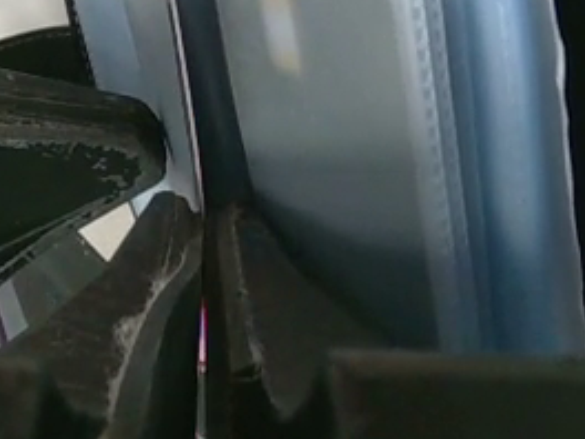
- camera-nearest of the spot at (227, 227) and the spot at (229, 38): the spot at (227, 227)
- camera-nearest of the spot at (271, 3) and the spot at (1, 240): the spot at (271, 3)
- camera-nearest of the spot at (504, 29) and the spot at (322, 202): the spot at (504, 29)
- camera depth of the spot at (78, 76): 21.3 centimeters
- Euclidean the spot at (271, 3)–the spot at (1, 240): 8.9 centimeters
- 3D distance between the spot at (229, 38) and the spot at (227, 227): 3.6 centimeters
